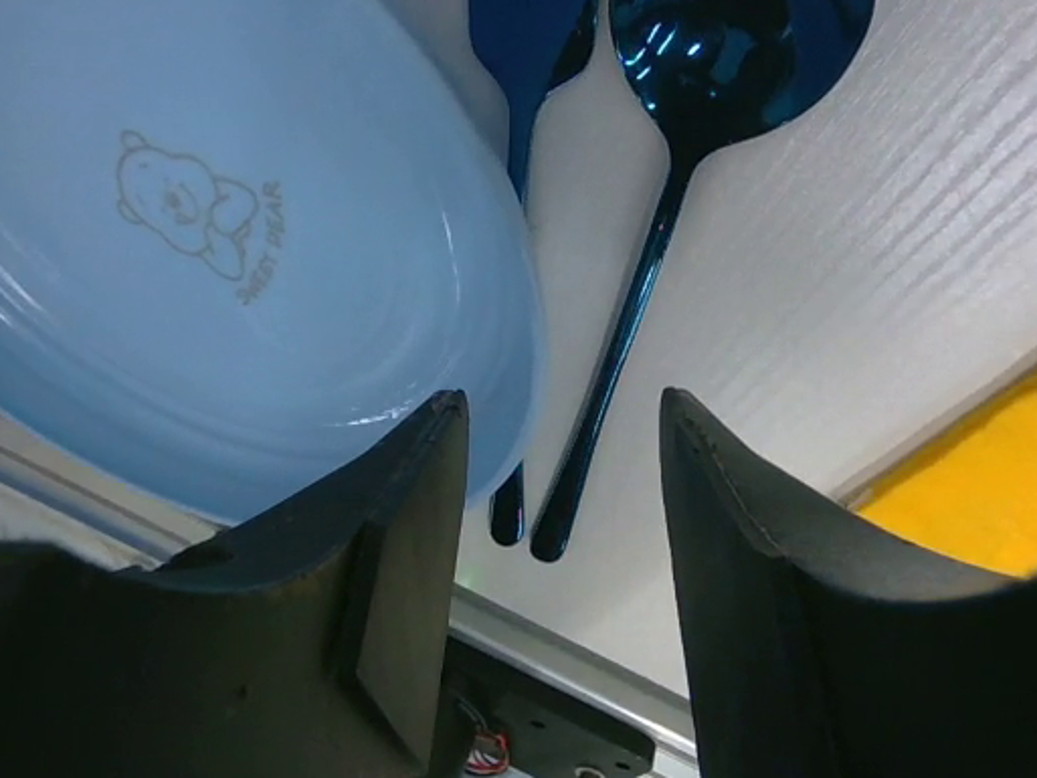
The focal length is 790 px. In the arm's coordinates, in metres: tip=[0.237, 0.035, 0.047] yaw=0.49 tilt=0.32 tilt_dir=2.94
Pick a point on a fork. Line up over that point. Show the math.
Fork: pixel (518, 19)
Where the gripper would land: (605, 288)
Gap right in the picture: about -0.017 m
Gap up in the picture: about 0.059 m
Picture right, in the arm's axes = (cos(yaw), sin(yaw)) = (cos(0.49), sin(0.49)) = (0.882, 0.471)
Picture up, in the arm's axes = (-sin(yaw), cos(yaw)) = (-0.471, 0.882)
Move = gap right * picture right + gap up * picture up = -0.017 * (0.882, 0.471) + 0.059 * (-0.471, 0.882) = (-0.043, 0.044) m
Goal = tip + move = (0.237, 0.035) + (-0.043, 0.044) = (0.194, 0.079) m
Length of the move = sqrt((-0.043)^2 + 0.044^2) = 0.062 m
Lined up before moving (within 0.02 m)? 0.062 >= 0.02, so no
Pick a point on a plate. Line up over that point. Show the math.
Plate: pixel (142, 205)
Where the gripper would land: (605, 288)
Gap right in the picture: about -0.123 m
Gap up in the picture: about 0.003 m
Picture right, in the arm's axes = (cos(yaw), sin(yaw)) = (cos(0.49), sin(0.49)) = (0.882, 0.471)
Picture up, in the arm's axes = (-sin(yaw), cos(yaw)) = (-0.471, 0.882)
Move = gap right * picture right + gap up * picture up = -0.123 * (0.882, 0.471) + 0.003 * (-0.471, 0.882) = (-0.110, -0.055) m
Goal = tip + move = (0.237, 0.035) + (-0.110, -0.055) = (0.127, -0.020) m
Length of the move = sqrt((-0.110)^2 + (-0.055)^2) = 0.123 m
Lined up before moving (within 0.02 m)? 0.123 >= 0.02, so no
